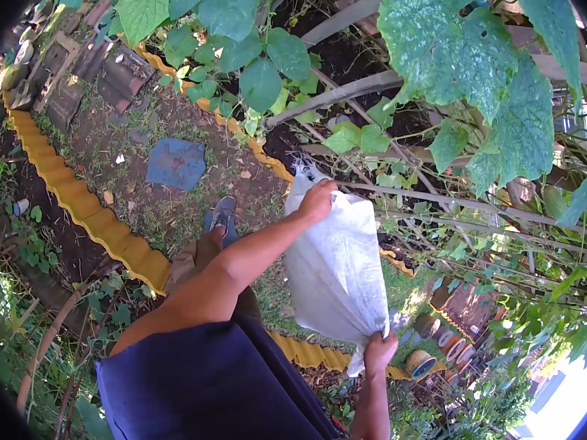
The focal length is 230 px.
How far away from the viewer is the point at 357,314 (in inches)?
19.04

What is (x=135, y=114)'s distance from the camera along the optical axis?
94.7 cm

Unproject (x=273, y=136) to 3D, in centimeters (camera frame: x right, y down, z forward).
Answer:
(-10.0, -40.1, 103.3)

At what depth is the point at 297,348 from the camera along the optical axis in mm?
1586

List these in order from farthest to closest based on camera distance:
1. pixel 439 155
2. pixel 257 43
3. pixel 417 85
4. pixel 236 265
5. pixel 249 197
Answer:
pixel 249 197, pixel 236 265, pixel 439 155, pixel 257 43, pixel 417 85

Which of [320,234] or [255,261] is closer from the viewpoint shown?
[255,261]

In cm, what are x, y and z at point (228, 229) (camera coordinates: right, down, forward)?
(-37.4, 5.7, 125.8)

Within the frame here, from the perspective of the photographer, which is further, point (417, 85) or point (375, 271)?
point (375, 271)

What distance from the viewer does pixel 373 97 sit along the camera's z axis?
0.45 metres

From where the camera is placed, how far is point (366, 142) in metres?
0.50

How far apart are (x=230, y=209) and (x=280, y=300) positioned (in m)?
0.73

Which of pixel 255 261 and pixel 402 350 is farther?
pixel 402 350

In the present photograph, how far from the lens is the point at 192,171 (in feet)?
3.80

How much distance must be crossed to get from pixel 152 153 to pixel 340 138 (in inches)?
42.45

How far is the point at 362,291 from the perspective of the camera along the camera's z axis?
49.1cm

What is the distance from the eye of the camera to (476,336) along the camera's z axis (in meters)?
2.55

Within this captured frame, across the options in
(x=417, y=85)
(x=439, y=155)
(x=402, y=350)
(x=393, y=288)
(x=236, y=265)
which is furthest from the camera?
(x=402, y=350)

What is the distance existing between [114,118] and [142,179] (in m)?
0.43

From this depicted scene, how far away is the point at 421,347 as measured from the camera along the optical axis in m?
2.34

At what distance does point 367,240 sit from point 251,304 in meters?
0.47

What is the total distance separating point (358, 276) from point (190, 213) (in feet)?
3.51

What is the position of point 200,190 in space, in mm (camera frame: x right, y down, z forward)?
(-533, -169, 1209)

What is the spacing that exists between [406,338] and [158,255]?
2.69m
